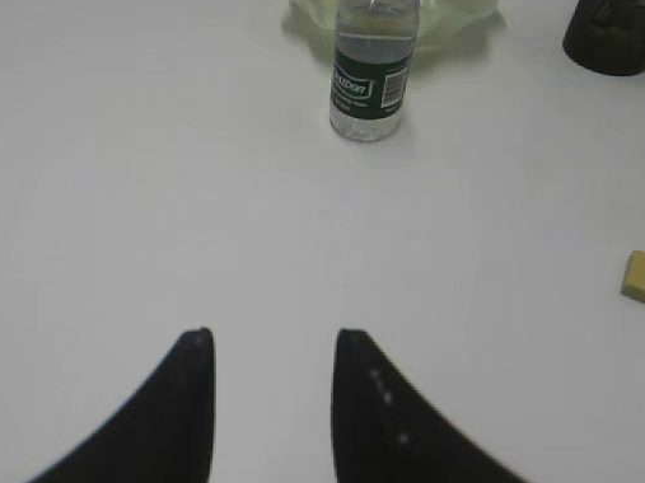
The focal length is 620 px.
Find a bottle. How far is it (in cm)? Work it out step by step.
Pixel: (378, 14)
Endpoints: (336, 29), (414, 35)
Span in pixels = √((414 − 336)² + (35 − 29)²) = 78 px
Physical span ≈ 5.5 cm
Depth = focal length × physical span / span in pixels = 620 × 5.5 / 78 = 43.7 cm
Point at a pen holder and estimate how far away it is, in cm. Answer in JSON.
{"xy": [616, 32], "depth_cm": 53.8}
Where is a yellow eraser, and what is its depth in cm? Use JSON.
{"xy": [644, 284], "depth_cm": 39.9}
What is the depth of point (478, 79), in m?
0.558
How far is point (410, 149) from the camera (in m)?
0.499
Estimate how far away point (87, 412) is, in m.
0.356
